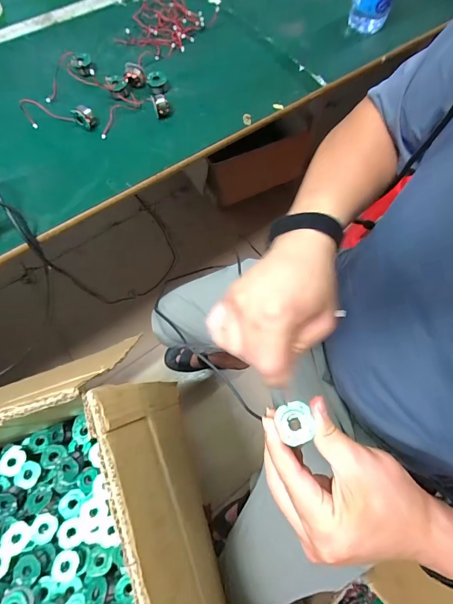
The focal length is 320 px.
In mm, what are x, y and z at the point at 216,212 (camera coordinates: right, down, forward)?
(-37, -396, 1372)

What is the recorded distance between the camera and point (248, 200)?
4.428ft

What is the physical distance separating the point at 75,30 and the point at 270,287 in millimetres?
682

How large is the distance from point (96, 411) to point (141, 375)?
0.809 m

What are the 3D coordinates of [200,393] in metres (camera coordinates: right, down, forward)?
(-0.078, 0.300, 1.161)

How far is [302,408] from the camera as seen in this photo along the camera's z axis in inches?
10.50

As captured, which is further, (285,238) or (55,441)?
(55,441)

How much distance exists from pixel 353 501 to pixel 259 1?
2.793 ft

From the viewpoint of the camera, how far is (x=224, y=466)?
109.9cm

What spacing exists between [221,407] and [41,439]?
69.2 cm

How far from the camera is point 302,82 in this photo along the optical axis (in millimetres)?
534

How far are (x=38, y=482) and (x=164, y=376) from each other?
2.095ft

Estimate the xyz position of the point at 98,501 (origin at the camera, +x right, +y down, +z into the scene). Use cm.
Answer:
(-16.4, 25.6, 48.2)

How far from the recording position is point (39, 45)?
0.565m

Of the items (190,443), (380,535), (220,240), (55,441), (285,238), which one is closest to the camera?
(380,535)

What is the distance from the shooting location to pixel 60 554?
19.25 inches

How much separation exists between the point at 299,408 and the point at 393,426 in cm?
19.9

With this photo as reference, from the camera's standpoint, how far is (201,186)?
1.195 meters

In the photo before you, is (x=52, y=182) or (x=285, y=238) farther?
(x=52, y=182)

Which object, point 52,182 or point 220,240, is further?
point 220,240

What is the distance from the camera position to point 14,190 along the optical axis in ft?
1.538

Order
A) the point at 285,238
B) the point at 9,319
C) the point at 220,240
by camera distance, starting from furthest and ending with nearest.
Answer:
the point at 220,240 → the point at 9,319 → the point at 285,238

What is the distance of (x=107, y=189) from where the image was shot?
464 mm
